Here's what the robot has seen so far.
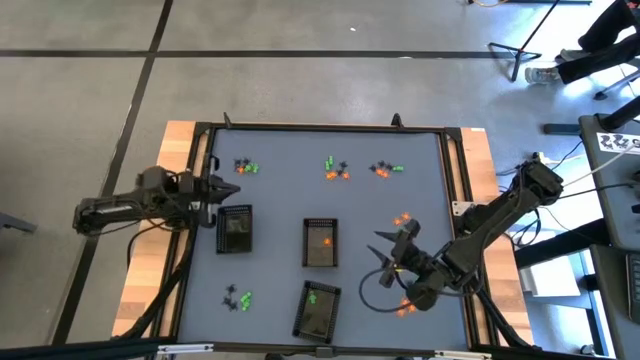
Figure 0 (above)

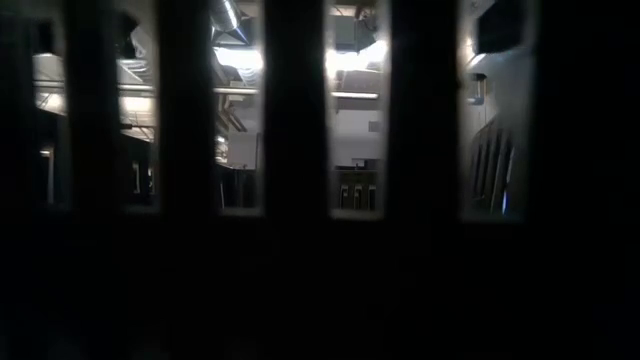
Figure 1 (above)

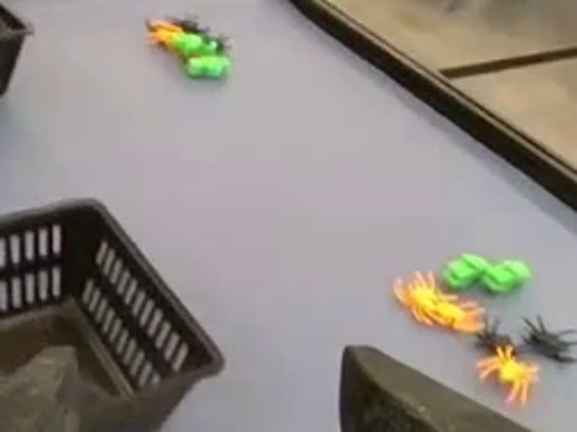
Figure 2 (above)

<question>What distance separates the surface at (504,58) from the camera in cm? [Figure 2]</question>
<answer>Around 321.8 centimetres</answer>
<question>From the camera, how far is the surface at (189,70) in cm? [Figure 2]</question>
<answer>Around 57.3 centimetres</answer>
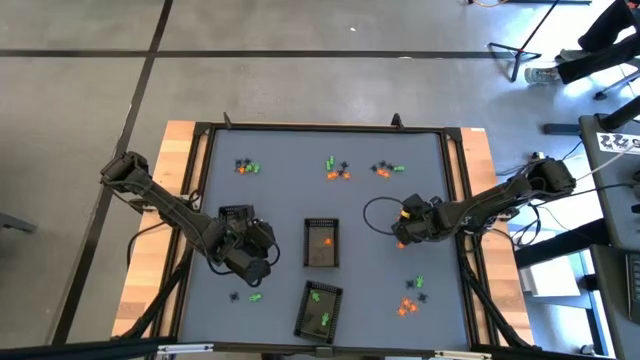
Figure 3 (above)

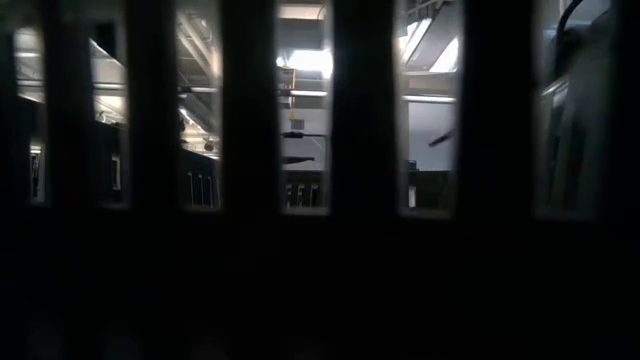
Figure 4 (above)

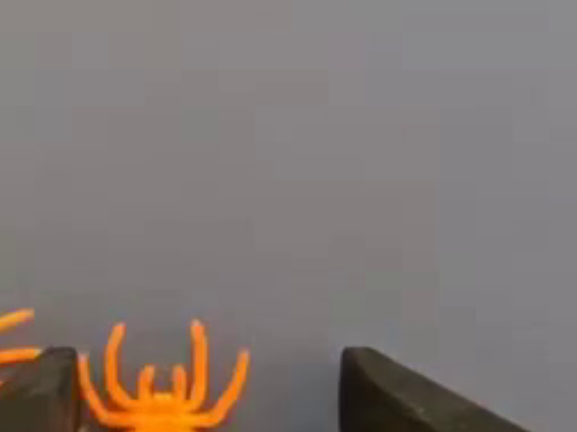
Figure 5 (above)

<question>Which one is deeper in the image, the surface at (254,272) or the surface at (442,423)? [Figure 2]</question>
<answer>The surface at (254,272)</answer>
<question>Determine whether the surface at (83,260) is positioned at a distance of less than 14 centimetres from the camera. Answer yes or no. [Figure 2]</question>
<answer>No</answer>
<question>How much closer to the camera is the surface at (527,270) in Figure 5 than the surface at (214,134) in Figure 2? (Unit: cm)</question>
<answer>38.5 centimetres</answer>
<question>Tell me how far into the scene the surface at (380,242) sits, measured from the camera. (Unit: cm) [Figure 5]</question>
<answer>Around 12.7 centimetres</answer>
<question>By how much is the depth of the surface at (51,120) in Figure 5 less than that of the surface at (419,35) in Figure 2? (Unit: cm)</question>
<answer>309.2 centimetres</answer>
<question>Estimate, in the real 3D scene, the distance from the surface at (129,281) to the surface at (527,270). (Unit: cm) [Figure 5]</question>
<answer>Around 6.6 centimetres</answer>
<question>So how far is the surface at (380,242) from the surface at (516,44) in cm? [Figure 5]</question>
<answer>Around 4.4 centimetres</answer>
